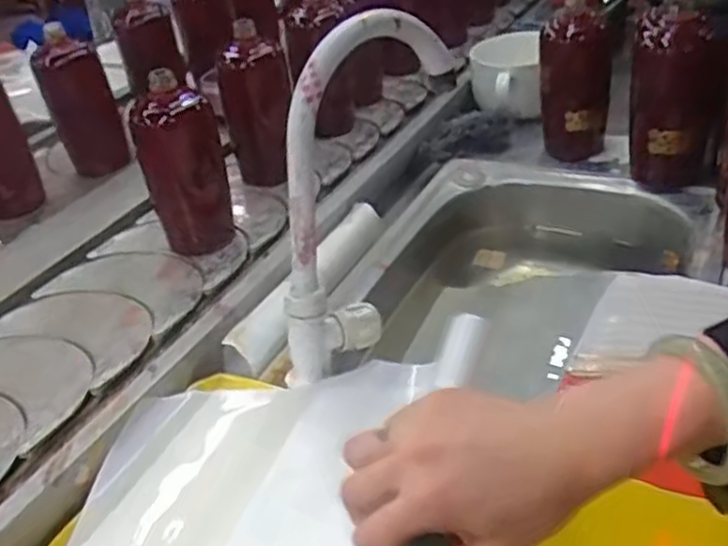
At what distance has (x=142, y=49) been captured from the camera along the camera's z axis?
1.03 meters

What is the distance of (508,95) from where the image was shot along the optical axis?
3.415 feet

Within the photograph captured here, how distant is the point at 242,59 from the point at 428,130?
0.26 meters

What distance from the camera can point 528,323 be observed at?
31.18 inches

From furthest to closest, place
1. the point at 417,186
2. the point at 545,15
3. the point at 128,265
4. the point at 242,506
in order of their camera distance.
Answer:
1. the point at 545,15
2. the point at 417,186
3. the point at 128,265
4. the point at 242,506

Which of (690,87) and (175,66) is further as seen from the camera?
(175,66)

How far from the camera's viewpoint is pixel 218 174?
770 mm

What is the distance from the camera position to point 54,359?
663 mm

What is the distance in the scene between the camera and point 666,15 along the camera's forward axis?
825 mm

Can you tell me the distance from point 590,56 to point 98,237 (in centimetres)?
60.7

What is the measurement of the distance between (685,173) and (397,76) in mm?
464

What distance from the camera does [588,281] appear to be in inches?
32.86

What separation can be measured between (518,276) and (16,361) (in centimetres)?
56.3

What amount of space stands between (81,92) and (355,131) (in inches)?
14.33

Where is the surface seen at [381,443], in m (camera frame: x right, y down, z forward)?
(0.009, 0.092, 0.393)

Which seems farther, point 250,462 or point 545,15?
point 545,15

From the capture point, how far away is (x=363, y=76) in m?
1.04

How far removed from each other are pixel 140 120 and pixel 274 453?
358 mm

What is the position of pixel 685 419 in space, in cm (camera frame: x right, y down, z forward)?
(15.4, 7.0, 34.7)

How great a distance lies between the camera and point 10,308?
0.73 meters

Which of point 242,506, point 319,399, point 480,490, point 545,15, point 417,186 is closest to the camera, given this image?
point 480,490

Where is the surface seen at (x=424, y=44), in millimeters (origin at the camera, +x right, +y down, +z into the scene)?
(50, -189, 601)

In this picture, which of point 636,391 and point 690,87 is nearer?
point 636,391
